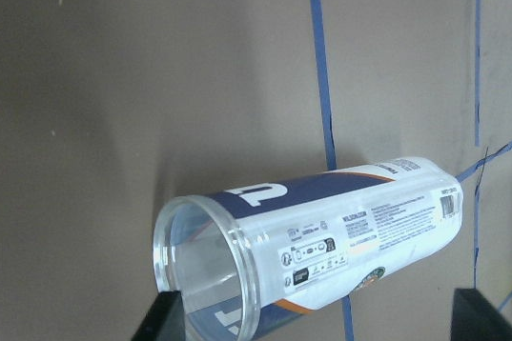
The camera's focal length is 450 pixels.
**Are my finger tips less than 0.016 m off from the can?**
no

